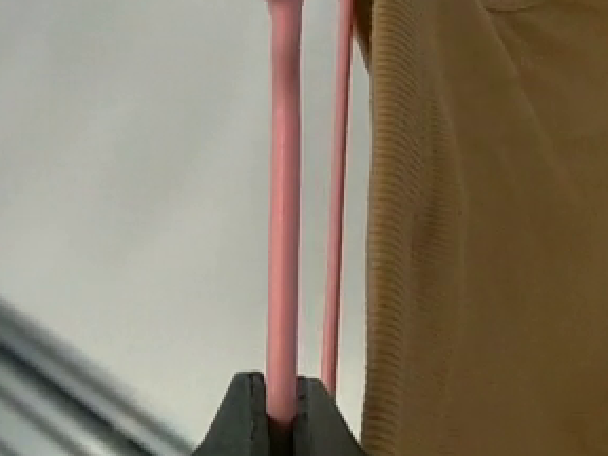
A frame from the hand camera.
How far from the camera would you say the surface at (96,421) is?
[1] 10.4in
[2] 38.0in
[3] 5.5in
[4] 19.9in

4

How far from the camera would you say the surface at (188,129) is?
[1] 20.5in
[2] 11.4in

1

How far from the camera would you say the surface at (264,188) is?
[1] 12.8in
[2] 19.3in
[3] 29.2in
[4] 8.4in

2

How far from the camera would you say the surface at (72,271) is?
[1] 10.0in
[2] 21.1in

2

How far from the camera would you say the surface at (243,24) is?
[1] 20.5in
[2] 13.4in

1

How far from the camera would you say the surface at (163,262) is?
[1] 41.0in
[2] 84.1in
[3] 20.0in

3

